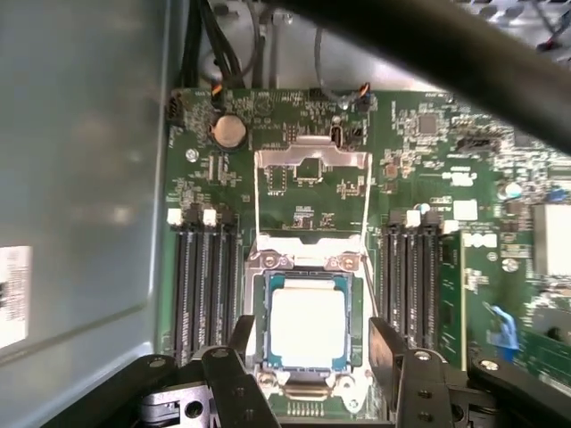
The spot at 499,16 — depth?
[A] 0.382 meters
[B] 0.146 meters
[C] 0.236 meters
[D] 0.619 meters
C
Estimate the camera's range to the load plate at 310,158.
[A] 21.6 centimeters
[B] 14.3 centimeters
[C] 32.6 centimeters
A
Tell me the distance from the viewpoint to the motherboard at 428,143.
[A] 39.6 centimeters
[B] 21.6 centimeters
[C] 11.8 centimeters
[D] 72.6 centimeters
B
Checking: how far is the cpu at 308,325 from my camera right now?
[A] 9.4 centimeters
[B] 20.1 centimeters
B
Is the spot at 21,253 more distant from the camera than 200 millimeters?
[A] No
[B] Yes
A
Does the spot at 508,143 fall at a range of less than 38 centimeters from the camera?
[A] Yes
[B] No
A
